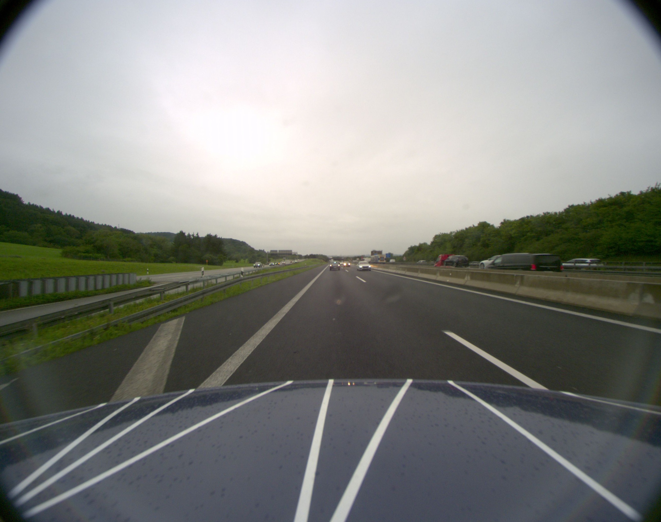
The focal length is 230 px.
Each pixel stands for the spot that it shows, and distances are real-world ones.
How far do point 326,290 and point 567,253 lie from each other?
54.0 metres

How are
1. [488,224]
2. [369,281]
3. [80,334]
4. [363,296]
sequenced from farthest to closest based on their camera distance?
[488,224], [369,281], [363,296], [80,334]

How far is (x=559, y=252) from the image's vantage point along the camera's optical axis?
4484cm

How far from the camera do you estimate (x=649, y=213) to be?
35.5 meters

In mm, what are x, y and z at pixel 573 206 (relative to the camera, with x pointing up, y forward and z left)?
(12917, 52647, -54745)

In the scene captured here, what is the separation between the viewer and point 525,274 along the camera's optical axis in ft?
39.0

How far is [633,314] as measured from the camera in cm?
556

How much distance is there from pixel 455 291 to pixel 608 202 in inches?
2235

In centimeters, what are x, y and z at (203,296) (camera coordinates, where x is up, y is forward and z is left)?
(-136, 954, 528)

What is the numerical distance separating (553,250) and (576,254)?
14.7ft

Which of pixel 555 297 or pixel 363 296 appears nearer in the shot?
pixel 555 297

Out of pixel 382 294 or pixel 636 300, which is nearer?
pixel 636 300

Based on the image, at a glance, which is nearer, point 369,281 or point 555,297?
point 555,297

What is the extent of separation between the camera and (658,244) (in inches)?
1180

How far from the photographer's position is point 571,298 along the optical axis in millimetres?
7080

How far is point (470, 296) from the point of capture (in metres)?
9.80

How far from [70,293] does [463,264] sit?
33472mm

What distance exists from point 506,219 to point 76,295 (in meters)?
94.5

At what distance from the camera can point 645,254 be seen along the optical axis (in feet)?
110

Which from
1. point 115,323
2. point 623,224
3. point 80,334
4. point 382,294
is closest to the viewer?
point 80,334

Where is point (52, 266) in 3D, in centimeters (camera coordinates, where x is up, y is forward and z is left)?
(-41, 2752, 3316)

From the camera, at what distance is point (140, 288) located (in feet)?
51.3

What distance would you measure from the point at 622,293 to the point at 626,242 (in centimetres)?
4706
